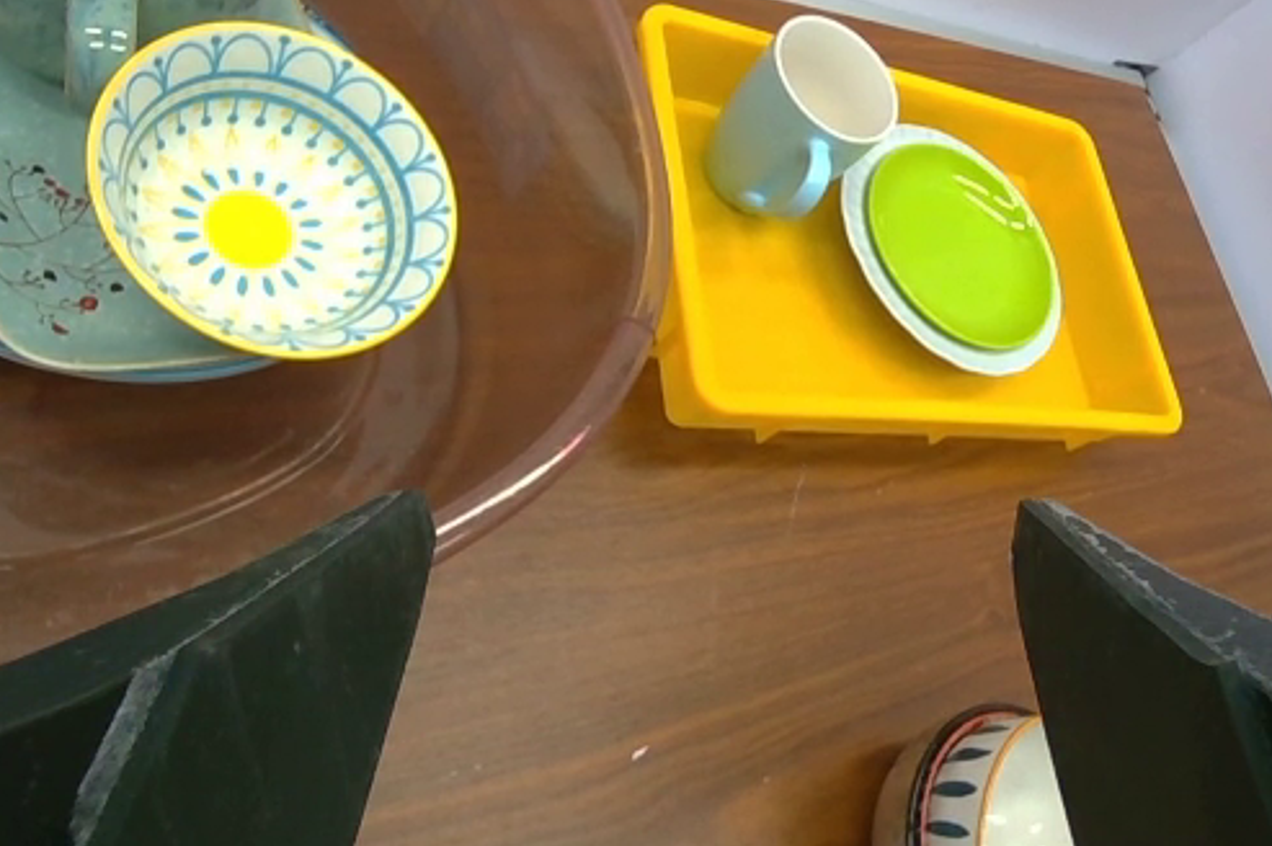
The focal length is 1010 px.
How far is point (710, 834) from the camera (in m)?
0.455
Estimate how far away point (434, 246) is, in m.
0.380
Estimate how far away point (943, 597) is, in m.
0.583
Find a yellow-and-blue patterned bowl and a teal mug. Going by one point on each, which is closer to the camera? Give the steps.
Yellow-and-blue patterned bowl: at (272, 186), depth: about 38.4 cm
Teal mug: at (816, 101), depth: about 56.4 cm
Depths: 38.4 < 56.4
Closer to the camera: yellow-and-blue patterned bowl
